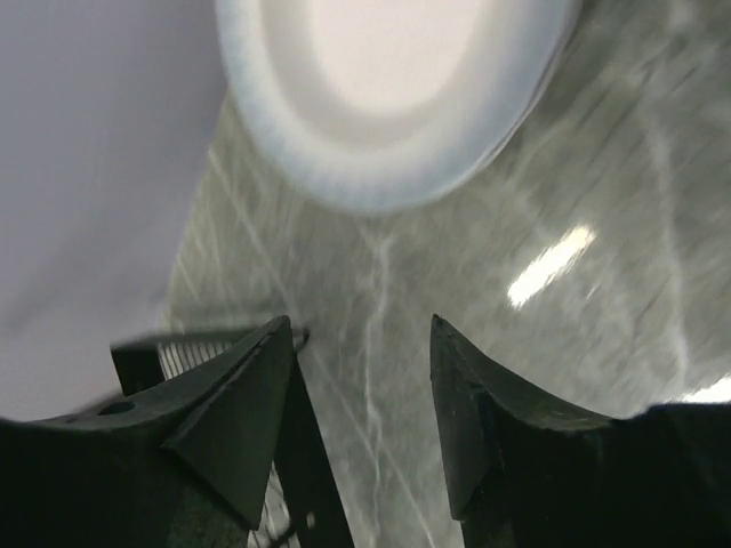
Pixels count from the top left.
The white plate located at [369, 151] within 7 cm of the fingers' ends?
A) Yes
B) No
B
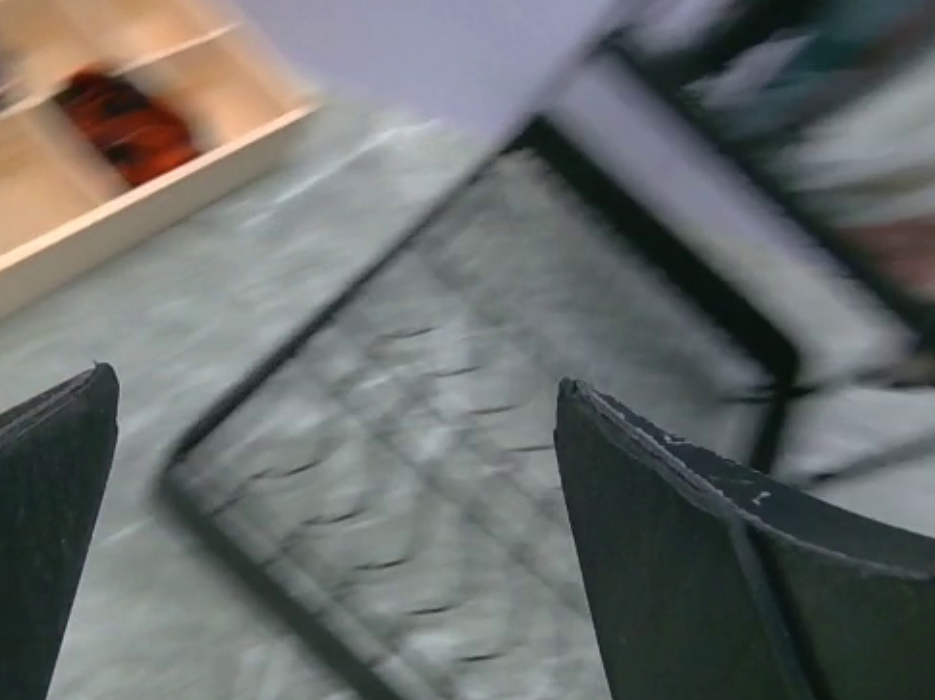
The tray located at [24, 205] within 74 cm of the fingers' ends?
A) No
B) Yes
B
